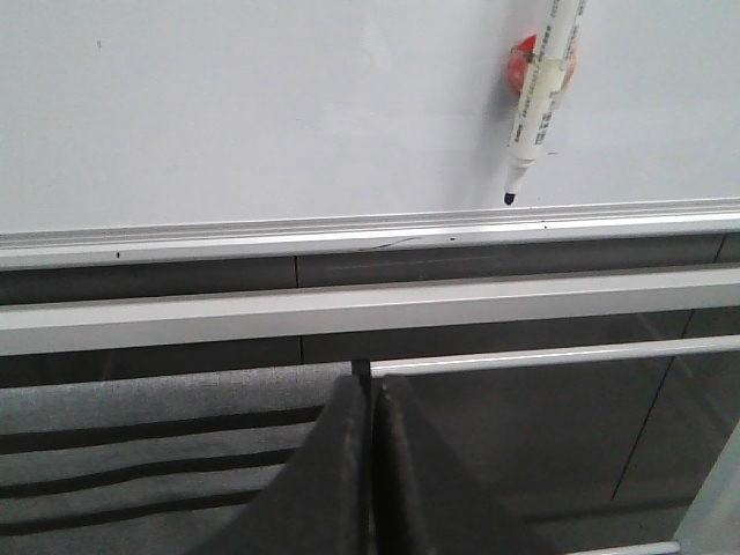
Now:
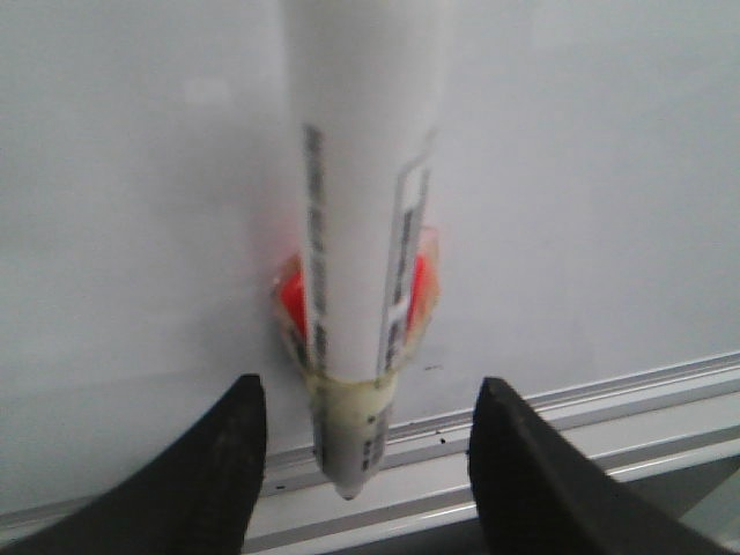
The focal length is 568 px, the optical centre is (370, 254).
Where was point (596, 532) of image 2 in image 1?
on the gripper
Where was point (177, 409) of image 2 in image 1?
[425, 147]
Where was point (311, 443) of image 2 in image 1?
[473, 209]
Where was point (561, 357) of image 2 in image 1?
[619, 168]
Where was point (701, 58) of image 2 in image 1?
out of view
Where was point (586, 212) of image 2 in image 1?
[639, 49]
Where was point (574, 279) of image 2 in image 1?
[631, 97]
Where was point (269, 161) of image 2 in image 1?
out of view
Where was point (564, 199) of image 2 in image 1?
[631, 37]
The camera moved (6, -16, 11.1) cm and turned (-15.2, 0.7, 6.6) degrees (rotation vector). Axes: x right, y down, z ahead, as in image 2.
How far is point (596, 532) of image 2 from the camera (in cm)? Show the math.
Same point in image 1: it moves with the camera, so can't triangulate
Estimated depth ~ 6.6 cm
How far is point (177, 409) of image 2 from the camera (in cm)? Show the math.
Same point in image 1: (425, 147)
Lens distortion: small
Without the rotation = (425, 147) rotated by (15.2, -0.7, -6.6) degrees = (400, -27)
Parallax in y = -27 - 409 = -436 px
Pixels from centre = -27 - 254 = -281 px
Depth = (focal length * move down - pixels from centre * move ahead) / parallax = (568 * (-16) - (-281) * 11.1) / (-436) = (-9088 - (-3119.1)) / (-436) = -5968.9 / (-436) = 13.7 cm
